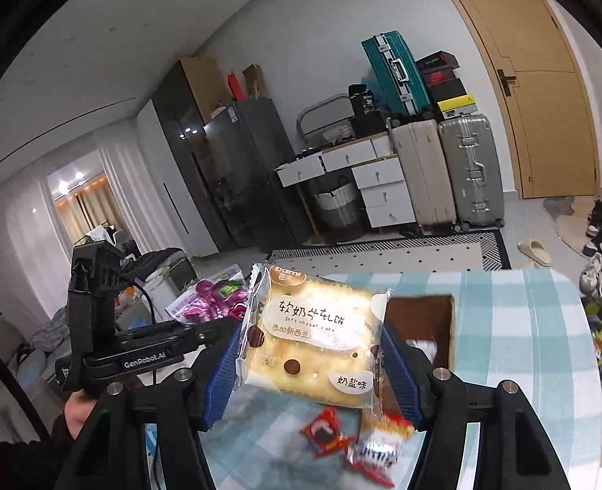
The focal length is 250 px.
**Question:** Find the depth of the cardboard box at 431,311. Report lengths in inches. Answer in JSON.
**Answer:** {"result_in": 14.6}

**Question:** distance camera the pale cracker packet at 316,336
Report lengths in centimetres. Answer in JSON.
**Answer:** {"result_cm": 10.9}

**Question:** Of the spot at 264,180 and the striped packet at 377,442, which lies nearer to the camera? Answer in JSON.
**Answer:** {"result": "striped packet at 377,442"}

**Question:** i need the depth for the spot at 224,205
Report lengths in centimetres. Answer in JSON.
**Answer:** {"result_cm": 292.3}

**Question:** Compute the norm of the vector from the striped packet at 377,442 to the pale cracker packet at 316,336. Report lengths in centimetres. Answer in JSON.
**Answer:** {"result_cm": 25.5}

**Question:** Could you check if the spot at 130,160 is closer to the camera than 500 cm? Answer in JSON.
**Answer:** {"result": true}

